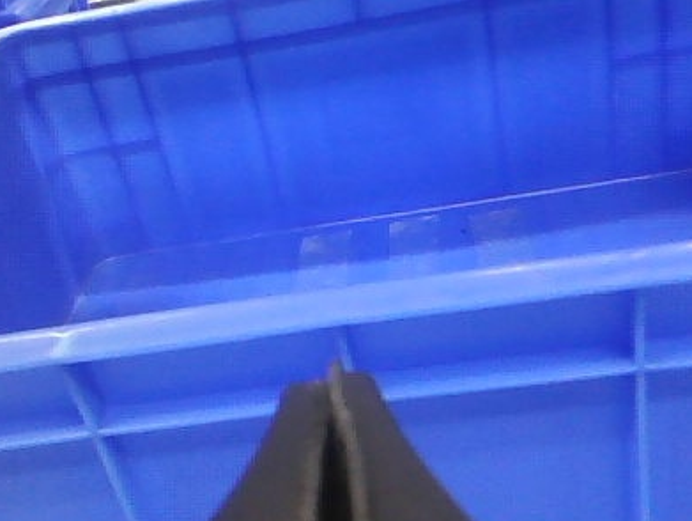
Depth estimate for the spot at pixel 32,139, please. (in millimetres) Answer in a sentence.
The spot at pixel 32,139 lies at roughly 503 mm from the camera.
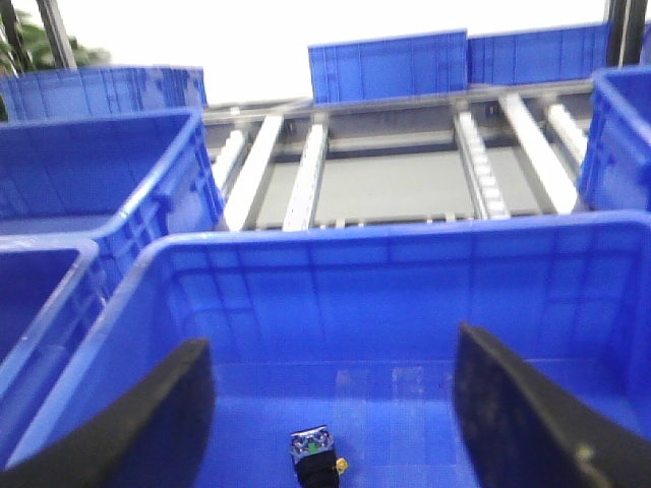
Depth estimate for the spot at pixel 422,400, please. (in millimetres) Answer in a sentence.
The spot at pixel 422,400 lies at roughly 470 mm from the camera.
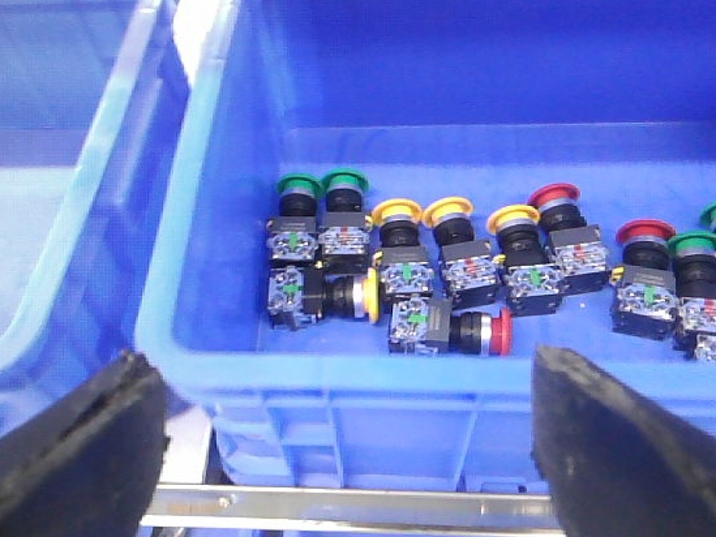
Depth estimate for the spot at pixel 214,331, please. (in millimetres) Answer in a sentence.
The spot at pixel 214,331 lies at roughly 338 mm from the camera.
